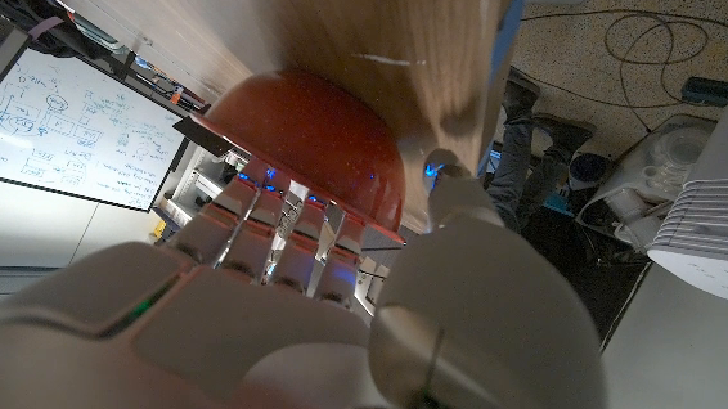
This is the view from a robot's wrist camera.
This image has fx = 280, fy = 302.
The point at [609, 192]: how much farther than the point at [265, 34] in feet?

4.1

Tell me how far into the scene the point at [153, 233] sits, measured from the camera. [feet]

8.0

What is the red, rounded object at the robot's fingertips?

It is a red bowl.

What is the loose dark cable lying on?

The loose dark cable is lying on the speckled floor.

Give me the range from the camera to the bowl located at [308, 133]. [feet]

0.4

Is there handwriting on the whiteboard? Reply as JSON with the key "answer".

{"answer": "yes"}

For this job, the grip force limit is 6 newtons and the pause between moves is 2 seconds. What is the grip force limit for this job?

The grip force limit is 6 newtons.

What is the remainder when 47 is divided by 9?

Two

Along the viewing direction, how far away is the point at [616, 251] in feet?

5.8

